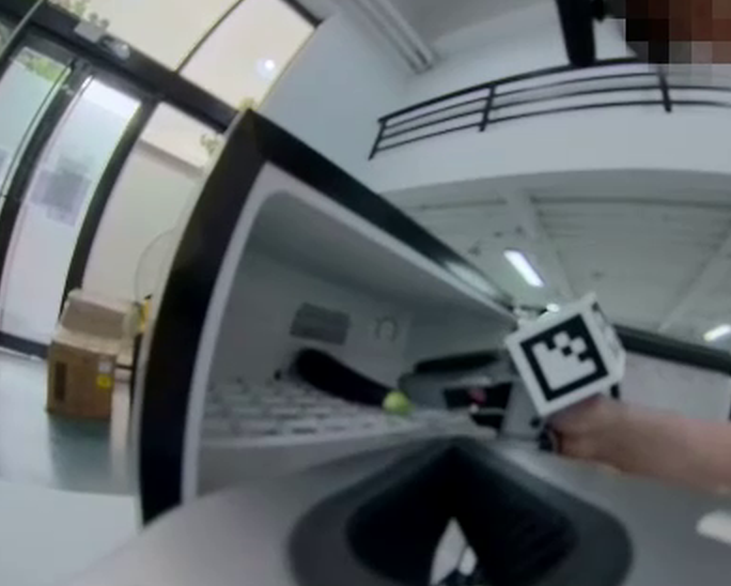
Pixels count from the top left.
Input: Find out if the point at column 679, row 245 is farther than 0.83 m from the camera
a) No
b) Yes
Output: b)
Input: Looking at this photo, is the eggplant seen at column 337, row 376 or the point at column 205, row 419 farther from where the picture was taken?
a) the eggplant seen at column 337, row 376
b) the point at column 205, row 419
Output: a)
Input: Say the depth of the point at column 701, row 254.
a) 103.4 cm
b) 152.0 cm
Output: b)
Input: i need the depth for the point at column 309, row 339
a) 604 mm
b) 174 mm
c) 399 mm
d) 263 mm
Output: c)
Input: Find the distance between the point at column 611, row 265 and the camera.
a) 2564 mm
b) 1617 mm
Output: a)
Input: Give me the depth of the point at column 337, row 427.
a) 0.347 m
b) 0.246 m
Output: b)
